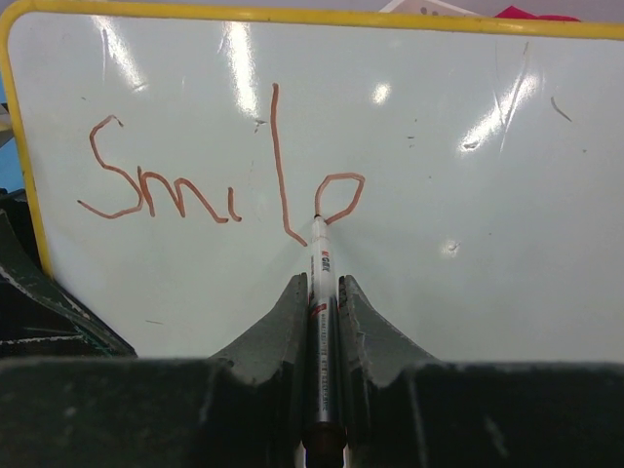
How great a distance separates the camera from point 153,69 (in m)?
0.203

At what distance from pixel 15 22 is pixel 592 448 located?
0.271 m

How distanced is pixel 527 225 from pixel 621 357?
0.087m

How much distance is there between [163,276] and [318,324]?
0.158 metres

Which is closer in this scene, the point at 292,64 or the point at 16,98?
the point at 292,64

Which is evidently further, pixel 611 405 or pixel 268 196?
pixel 268 196

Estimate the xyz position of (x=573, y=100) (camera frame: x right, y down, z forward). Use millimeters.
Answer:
(109, -55, 170)

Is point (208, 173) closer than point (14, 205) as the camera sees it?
Yes

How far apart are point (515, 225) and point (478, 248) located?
0.020 m

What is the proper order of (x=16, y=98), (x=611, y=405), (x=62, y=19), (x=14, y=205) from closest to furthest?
(x=611, y=405) → (x=62, y=19) → (x=16, y=98) → (x=14, y=205)

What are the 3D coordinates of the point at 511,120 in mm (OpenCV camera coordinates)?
(86, -49, 177)

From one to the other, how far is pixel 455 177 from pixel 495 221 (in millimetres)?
29

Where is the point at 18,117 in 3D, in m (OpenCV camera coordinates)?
(-0.156, -0.062, 0.229)

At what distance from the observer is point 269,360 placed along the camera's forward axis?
77mm

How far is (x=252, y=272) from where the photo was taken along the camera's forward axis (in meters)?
0.233

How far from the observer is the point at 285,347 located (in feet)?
0.278

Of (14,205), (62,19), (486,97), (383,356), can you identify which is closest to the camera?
(383,356)

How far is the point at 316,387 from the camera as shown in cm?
9.4

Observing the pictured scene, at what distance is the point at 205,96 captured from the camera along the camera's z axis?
0.202 metres

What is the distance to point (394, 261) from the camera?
212 millimetres

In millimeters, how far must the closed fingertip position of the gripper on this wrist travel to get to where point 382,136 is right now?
79

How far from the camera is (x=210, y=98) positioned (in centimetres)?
20.2

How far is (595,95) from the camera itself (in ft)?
0.549

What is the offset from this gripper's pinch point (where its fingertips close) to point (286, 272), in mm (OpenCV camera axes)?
(-18, 4, 79)

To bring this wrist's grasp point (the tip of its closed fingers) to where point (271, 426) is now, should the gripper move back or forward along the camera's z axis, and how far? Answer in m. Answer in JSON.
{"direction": "back", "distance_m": 0.089}

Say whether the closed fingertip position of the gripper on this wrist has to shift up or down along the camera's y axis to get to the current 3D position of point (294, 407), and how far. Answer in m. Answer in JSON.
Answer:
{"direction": "down", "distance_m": 0.018}

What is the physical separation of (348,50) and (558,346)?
17.9cm
